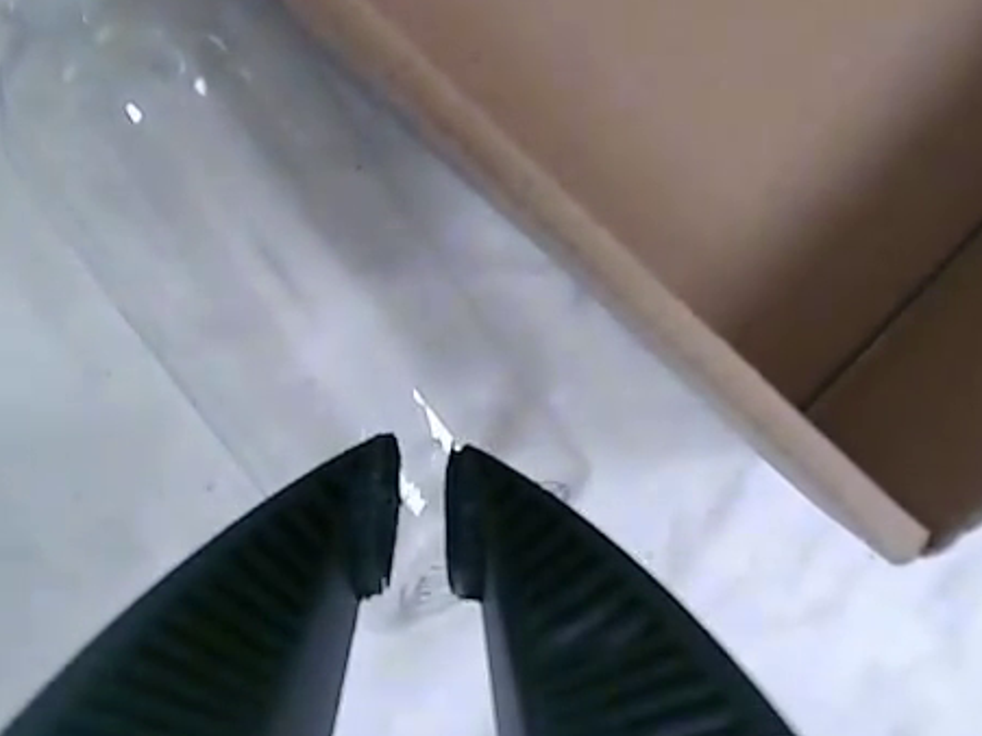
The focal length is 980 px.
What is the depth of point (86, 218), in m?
0.166
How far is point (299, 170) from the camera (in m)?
0.166
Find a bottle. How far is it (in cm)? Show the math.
Position in the image: (179, 138)
Endpoints: (126, 320), (359, 140)
Span in the image = √((359 − 126)² + (320 − 140)²) = 294 px
Actual span ≈ 5.0 cm
Depth = focal length × actual span ÷ span in the image = 980 × 5.0 ÷ 294 = 16.7 cm
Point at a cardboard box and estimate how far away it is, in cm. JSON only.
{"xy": [813, 96], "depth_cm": 16.8}
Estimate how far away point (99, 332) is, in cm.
16.8
